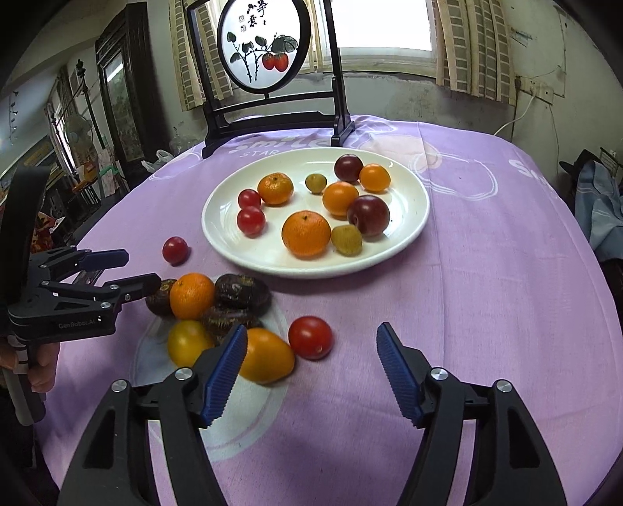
Q: Give me the range from the camera to the red tomato at (310, 337). A rough figure will do. Use a full sentence.
A: The distance between the lens and the red tomato at (310, 337) is 148 mm.
Q: What's the depth of the white plate at (218, 218) in this frame? A rough figure will do. Use a full sentence.
A: From the lens, the white plate at (218, 218) is about 257 mm away.
Q: In three-dimensional space, how far apart are the purple cloth at (487, 273) and the white plate at (218, 218)? A rough figure will do. Use a full sentence.
A: The estimated distance from the white plate at (218, 218) to the purple cloth at (487, 273) is 288 mm.
Q: How far back from the lens is the mandarin at (192, 295)? A rough figure will do. Use a full sentence.
A: The estimated depth of the mandarin at (192, 295) from the camera is 173 mm.
